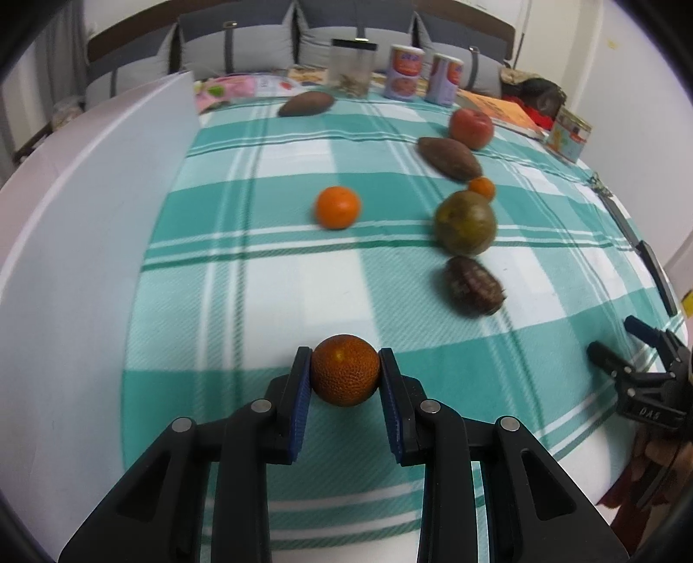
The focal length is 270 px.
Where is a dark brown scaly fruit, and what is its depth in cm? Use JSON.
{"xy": [474, 284], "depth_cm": 14.2}
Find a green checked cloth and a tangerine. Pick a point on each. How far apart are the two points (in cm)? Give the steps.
Green checked cloth: pixel (269, 303), depth ≈ 15.5 cm
Tangerine: pixel (338, 207), depth ≈ 18.0 cm
Offset in the image plane ≈ 7.7 cm
Depth offset = 18.0 - 15.5 = 2.5 cm
Distance = sqrt(offset in the image plane^2 + depth offset^2) = sqrt(7.7^2 + 2.5^2) = 8.1 cm
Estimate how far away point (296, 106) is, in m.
0.312
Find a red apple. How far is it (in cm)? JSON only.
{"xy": [470, 128], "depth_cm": 28.5}
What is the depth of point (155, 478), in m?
0.043
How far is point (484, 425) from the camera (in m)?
0.069
